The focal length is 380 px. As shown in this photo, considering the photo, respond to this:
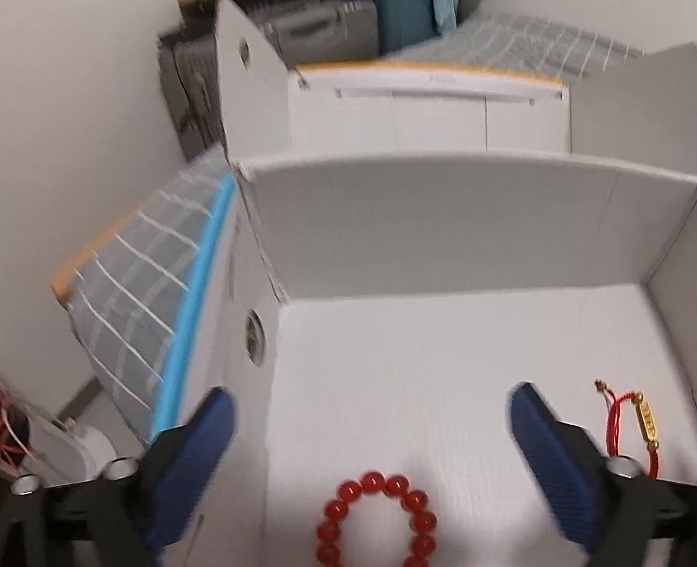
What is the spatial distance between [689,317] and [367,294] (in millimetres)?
268

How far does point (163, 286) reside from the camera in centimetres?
30.0

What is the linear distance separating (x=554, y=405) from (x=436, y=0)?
41.59 inches

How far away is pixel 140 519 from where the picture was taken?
0.188 ft

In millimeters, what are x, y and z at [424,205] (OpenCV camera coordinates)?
(45, -47, 221)

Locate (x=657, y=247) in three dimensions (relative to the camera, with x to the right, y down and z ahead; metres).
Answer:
(0.254, -0.032, 0.237)

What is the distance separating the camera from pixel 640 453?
0.598ft

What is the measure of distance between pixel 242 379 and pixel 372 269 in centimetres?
11.7

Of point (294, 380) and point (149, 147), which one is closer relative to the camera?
point (294, 380)

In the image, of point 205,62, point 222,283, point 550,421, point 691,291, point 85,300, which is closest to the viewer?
point 550,421

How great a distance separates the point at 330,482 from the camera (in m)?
0.20

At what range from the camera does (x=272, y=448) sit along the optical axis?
219 mm

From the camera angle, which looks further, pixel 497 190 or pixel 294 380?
pixel 294 380

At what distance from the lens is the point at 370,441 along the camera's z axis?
0.22 metres

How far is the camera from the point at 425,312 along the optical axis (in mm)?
274

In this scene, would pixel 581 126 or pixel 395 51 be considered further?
pixel 395 51

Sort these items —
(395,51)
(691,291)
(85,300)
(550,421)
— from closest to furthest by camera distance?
(550,421) → (691,291) → (85,300) → (395,51)

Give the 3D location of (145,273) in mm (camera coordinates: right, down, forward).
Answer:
(-188, -10, 315)

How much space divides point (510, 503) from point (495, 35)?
104.3cm

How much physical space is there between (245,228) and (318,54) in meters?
0.61

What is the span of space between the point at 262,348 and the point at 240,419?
2.38 inches

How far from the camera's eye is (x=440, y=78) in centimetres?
38.4

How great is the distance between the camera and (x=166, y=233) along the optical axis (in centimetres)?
34.4
